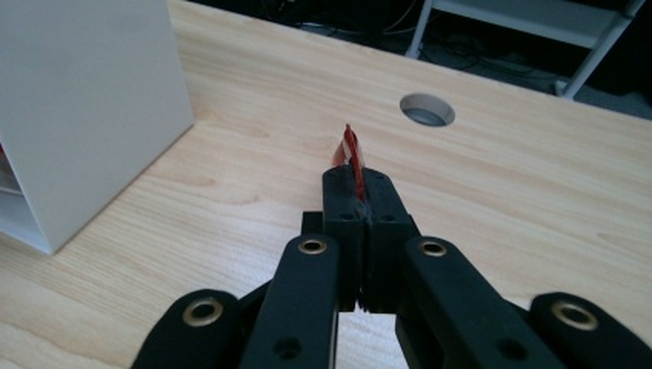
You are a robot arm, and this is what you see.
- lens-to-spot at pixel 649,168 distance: 27 cm
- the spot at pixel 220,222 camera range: 20 cm
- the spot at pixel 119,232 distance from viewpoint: 19 cm
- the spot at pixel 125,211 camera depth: 20 cm
